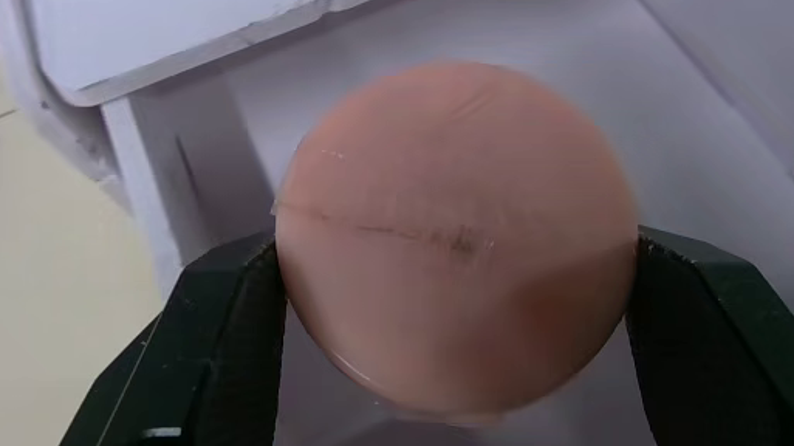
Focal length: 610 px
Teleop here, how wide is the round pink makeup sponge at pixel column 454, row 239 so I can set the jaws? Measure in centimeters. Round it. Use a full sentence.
The real width of the round pink makeup sponge at pixel column 454, row 239 is roughly 6cm.
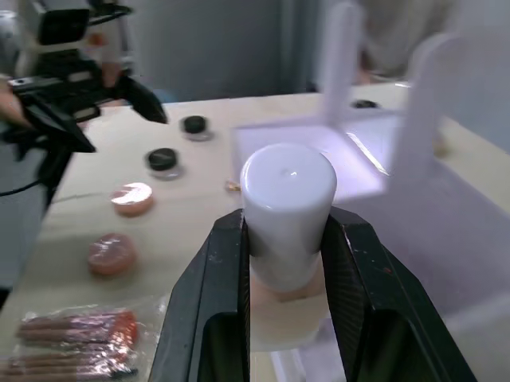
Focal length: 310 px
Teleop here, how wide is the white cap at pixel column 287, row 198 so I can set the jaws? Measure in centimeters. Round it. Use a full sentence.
The real width of the white cap at pixel column 287, row 198 is roughly 2cm.
